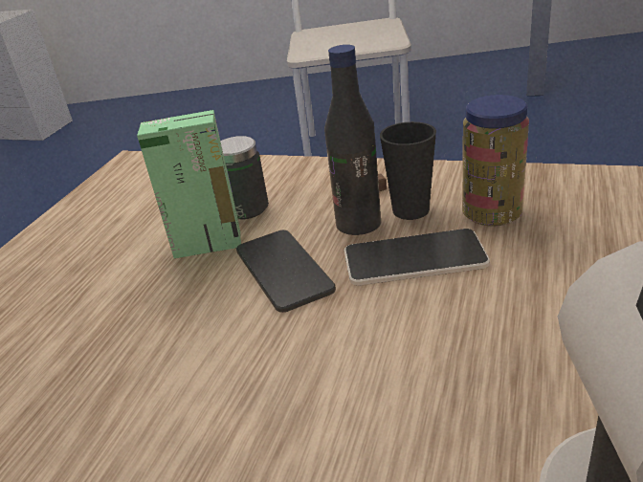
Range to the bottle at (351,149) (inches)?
28.6 in
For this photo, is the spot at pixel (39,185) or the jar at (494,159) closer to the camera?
the jar at (494,159)
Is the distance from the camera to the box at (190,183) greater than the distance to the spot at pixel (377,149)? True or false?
false
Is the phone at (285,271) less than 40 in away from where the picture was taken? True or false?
true
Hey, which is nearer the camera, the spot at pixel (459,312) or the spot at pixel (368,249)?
the spot at pixel (459,312)
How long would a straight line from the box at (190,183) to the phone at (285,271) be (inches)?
6.2 in
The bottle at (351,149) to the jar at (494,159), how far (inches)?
6.4 in
